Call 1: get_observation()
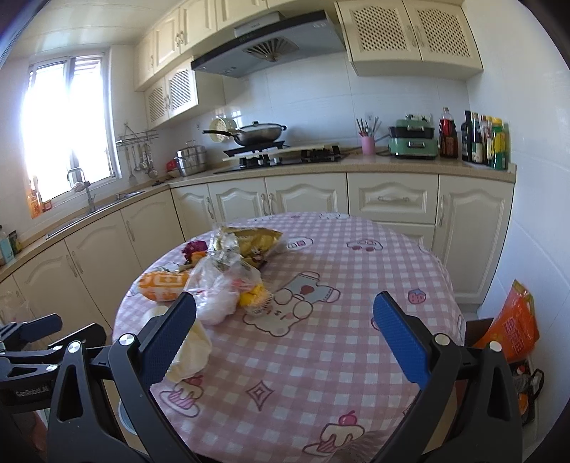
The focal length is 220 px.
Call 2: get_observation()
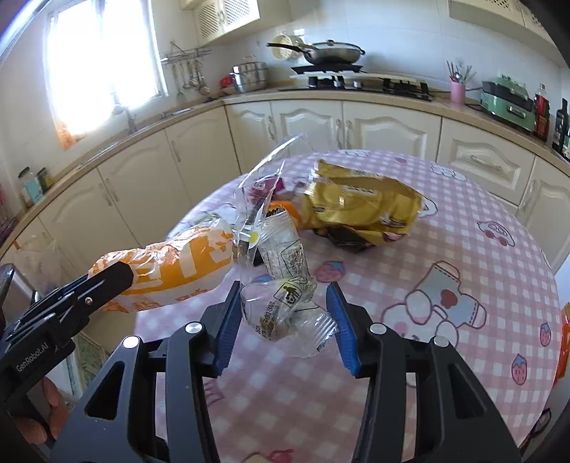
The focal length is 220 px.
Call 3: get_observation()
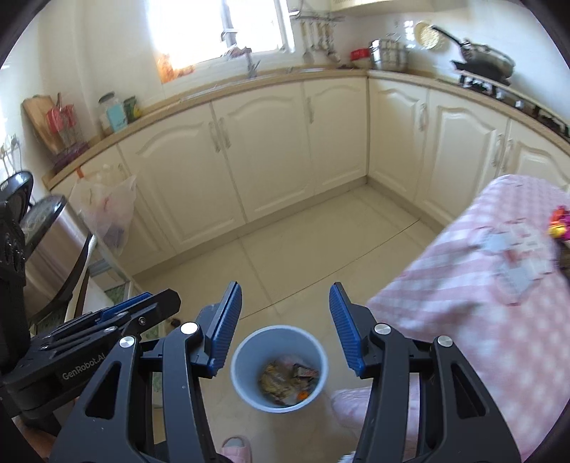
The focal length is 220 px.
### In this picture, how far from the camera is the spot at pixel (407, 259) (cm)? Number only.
95.0

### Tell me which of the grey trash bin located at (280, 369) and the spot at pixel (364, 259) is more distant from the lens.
spot at pixel (364, 259)

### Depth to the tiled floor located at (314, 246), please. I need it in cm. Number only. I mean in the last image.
111.5

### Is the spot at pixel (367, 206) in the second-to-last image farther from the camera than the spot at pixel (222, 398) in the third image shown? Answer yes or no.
no

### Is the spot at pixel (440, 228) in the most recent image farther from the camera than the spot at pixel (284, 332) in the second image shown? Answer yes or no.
yes

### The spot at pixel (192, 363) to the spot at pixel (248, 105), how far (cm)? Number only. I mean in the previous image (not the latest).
130.5

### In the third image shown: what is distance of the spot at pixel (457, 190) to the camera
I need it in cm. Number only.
79.0

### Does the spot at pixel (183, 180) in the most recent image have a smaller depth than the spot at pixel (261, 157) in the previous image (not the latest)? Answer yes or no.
yes

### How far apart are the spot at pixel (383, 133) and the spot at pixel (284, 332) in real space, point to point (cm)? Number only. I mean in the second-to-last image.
86.4

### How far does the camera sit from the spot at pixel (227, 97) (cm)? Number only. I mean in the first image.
155.2

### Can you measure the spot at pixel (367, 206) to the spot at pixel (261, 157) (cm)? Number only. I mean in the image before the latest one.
121.0

